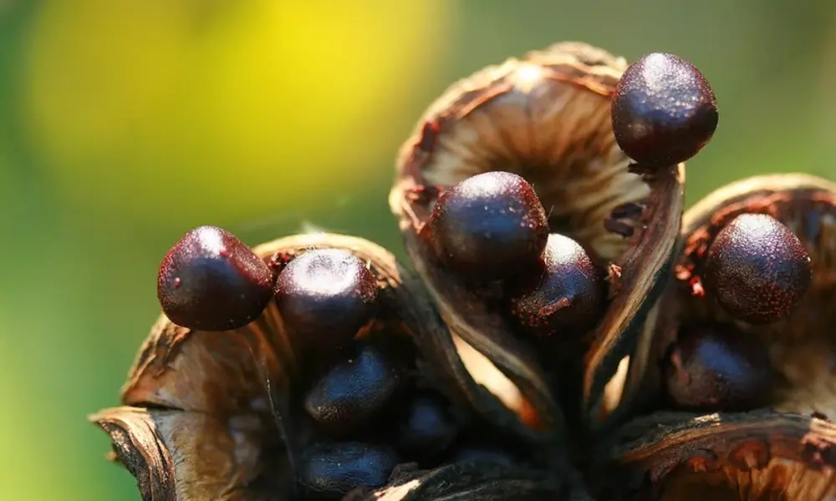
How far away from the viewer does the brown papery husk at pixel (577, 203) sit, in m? 0.077 m
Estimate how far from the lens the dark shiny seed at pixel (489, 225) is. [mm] 66 mm
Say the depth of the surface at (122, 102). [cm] 9.0 cm
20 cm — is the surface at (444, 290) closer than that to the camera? Yep
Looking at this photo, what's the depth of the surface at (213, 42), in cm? 9.1 cm
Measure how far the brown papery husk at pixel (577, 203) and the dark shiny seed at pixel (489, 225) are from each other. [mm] 13 mm
